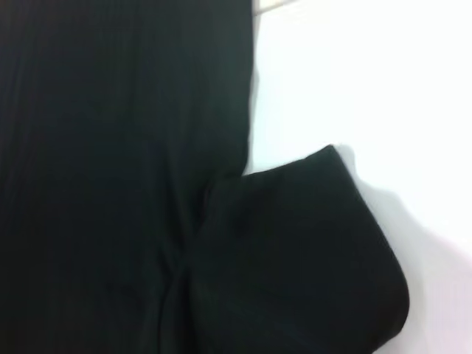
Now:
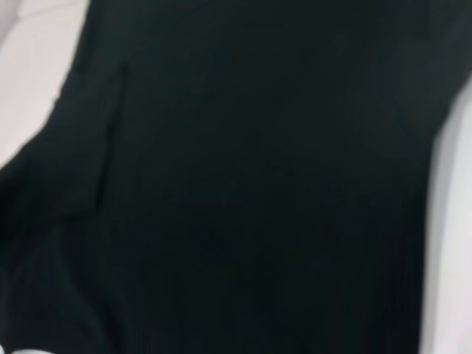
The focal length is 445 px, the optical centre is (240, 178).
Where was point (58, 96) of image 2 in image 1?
out of view
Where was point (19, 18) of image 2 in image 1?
out of view
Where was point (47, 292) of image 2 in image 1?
out of view
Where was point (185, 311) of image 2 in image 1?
out of view
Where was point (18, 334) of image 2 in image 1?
out of view
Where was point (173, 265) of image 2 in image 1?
out of view
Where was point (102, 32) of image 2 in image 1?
out of view
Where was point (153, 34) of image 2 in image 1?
out of view
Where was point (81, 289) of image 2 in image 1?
out of view
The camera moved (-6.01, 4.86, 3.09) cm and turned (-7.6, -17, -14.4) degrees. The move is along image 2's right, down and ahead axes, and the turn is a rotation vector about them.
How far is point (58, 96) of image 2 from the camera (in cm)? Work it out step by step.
Match in image 1: out of view, so can't triangulate
Estimated depth ≈ 54.6 cm
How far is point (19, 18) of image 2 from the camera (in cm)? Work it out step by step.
Match in image 1: out of view, so can't triangulate
Estimated depth ≈ 76.7 cm
